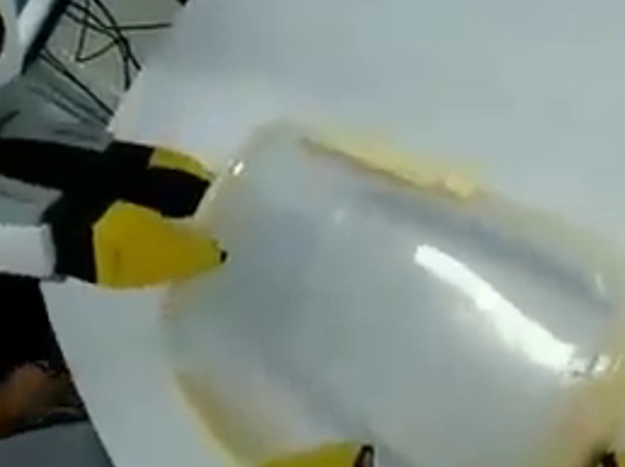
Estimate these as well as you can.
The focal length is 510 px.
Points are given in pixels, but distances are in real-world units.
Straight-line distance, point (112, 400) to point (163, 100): 27.9 cm.
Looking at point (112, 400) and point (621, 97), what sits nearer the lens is point (621, 97).
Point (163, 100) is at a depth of 48.4 cm.
